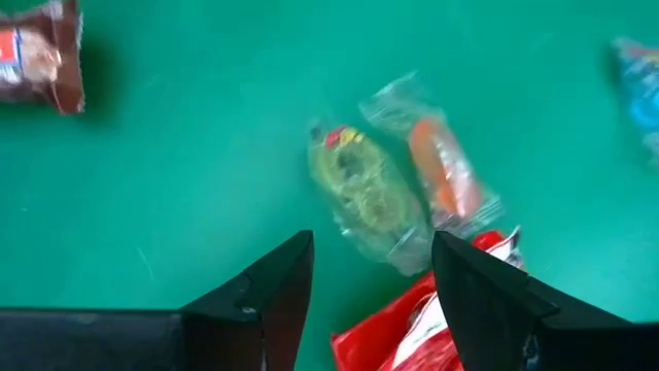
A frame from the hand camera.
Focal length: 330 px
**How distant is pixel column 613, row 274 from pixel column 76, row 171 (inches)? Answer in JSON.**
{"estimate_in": 9.5}

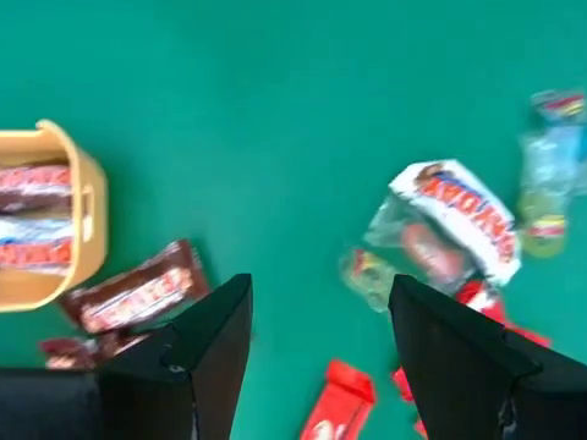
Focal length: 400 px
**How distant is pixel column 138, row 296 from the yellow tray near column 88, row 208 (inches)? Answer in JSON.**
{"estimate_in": 2.5}

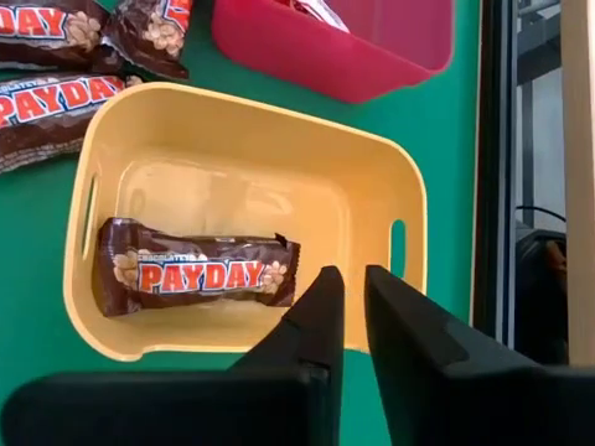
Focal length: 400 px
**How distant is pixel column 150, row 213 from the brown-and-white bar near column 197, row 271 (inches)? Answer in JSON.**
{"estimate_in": 1.7}

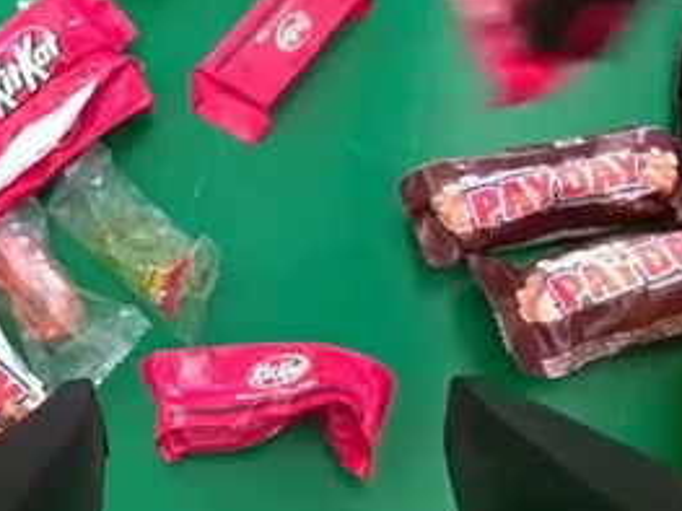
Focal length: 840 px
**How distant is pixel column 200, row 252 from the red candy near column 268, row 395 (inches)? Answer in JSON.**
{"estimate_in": 2.1}

